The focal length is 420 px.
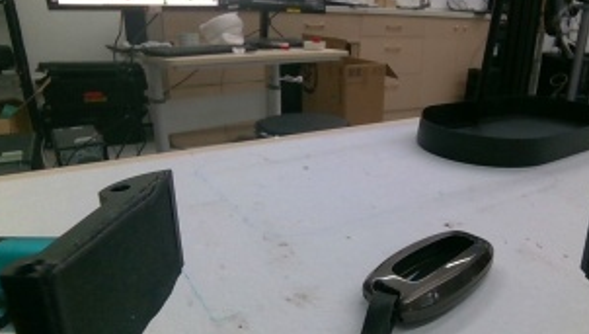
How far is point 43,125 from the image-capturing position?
97.42 inches

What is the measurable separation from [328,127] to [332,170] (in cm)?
95.9

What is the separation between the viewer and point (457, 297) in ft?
0.66

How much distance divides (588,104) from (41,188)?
64.5cm

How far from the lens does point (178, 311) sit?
210 mm

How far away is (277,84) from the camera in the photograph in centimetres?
213.3

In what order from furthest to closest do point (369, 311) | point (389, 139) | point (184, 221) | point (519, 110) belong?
point (519, 110) → point (389, 139) → point (184, 221) → point (369, 311)

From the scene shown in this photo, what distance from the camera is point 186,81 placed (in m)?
2.04

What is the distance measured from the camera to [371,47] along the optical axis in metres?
2.81

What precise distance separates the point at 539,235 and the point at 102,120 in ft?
8.59

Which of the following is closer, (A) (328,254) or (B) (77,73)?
(A) (328,254)

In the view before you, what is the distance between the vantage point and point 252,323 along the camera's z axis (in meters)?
0.20

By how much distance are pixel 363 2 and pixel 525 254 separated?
298.8cm

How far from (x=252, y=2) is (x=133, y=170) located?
167.2 centimetres

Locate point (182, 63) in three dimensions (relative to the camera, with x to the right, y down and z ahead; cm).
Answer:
(-37.4, -35.0, 147.9)

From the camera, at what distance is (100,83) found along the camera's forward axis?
8.139ft

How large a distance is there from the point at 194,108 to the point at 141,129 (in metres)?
0.75

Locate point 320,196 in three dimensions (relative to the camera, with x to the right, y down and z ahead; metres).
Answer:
(0.022, 0.024, 0.341)

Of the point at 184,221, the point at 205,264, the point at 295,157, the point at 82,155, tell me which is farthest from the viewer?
the point at 82,155

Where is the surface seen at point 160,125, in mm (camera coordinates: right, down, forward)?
(-567, -176, 1888)

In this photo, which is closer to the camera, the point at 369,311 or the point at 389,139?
the point at 369,311

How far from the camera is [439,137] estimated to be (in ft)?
1.40
